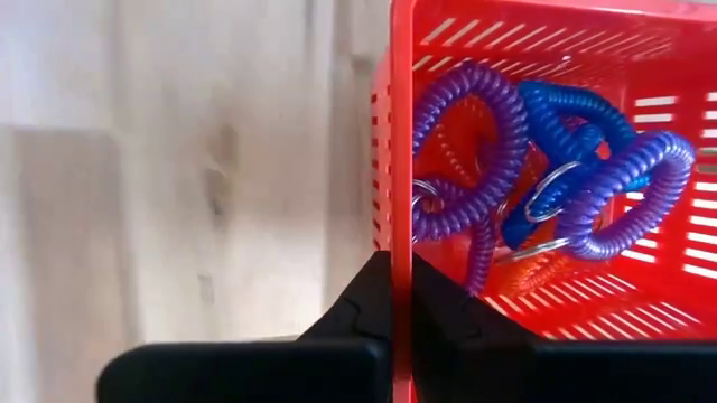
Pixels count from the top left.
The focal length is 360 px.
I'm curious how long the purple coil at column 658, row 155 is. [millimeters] 64 millimeters
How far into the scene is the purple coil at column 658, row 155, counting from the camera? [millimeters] 143 millimeters
